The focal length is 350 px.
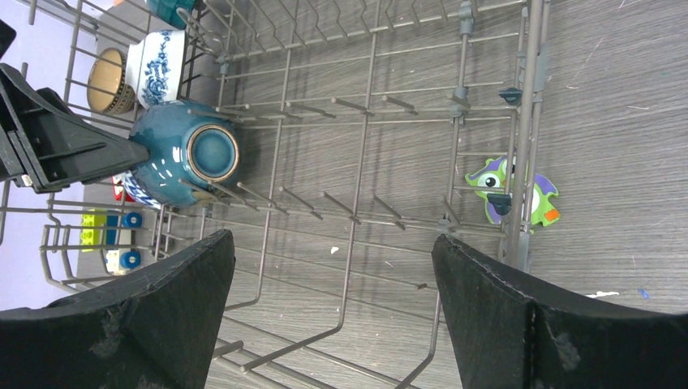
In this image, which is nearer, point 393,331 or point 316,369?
point 393,331

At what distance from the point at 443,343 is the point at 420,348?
0.022 metres

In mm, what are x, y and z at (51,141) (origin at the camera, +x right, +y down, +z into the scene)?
(-244, -49, 294)

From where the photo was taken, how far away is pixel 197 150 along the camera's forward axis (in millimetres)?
357

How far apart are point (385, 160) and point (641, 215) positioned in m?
0.211

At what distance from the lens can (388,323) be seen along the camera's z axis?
34.0cm

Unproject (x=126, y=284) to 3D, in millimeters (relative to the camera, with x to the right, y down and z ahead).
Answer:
(-54, 22, 89)

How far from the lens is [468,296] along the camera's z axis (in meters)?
0.110

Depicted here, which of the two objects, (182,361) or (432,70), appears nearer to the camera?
(182,361)

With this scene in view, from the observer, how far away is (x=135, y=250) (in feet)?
1.873

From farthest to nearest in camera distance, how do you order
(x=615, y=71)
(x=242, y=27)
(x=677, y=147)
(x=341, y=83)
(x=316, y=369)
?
(x=242, y=27) → (x=341, y=83) → (x=316, y=369) → (x=615, y=71) → (x=677, y=147)

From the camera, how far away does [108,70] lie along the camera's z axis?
22.63 inches

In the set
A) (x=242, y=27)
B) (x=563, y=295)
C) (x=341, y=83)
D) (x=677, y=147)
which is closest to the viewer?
(x=563, y=295)

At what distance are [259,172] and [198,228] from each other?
133 millimetres

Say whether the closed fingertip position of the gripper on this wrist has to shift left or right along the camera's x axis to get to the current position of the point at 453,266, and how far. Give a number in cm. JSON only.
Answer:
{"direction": "right", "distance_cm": 4.3}

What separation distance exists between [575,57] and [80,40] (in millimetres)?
970

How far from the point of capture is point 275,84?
0.454 meters

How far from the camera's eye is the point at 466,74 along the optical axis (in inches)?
13.00

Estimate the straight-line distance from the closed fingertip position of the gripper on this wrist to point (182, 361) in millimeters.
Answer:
71

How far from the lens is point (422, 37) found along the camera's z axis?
0.357 metres

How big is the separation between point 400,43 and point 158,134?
26.6 centimetres

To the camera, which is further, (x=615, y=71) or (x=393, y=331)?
(x=393, y=331)

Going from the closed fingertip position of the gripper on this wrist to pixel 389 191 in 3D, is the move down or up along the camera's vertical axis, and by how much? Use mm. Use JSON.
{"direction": "up", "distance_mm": 25}

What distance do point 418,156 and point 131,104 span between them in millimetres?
510

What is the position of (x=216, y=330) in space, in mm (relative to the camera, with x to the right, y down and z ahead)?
(-46, 49, 129)

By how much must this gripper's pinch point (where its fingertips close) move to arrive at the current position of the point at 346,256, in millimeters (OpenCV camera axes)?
(10, 43, 224)

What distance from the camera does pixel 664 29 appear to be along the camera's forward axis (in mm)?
259
